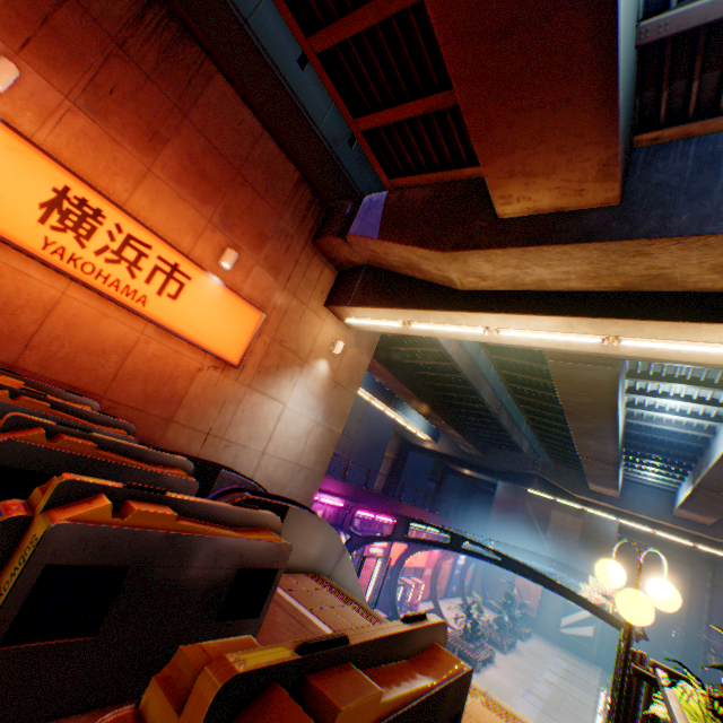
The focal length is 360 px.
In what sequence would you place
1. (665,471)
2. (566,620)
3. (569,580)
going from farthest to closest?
1. (566,620)
2. (665,471)
3. (569,580)

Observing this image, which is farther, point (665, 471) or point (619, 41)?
point (665, 471)

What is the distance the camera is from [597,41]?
444 cm

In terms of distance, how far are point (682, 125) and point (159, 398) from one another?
11.1 meters

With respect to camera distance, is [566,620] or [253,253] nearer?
[253,253]

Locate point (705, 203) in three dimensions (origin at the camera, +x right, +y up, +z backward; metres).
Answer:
(5.23, 2.39, -5.49)

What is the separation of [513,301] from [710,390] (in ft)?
33.7

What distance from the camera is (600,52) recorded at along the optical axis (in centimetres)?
453

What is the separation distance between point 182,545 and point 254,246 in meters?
8.35

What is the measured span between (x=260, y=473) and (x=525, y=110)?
10323 millimetres

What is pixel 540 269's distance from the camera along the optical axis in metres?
7.28

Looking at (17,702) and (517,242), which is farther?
(517,242)

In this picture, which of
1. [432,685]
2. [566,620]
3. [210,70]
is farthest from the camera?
[566,620]

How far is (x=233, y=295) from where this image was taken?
354 inches

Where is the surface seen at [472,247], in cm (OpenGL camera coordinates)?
(232, 237, -754)

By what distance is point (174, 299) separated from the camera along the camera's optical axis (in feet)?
26.0

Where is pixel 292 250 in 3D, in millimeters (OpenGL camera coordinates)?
(-2009, 3218, -10453)

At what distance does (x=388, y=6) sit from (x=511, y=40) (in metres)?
2.65

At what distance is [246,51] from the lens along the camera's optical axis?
28.7ft

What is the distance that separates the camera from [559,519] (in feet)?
130

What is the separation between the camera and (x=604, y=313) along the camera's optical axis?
6.98m

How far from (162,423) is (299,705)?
837 cm

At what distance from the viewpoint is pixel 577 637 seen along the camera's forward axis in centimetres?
3419
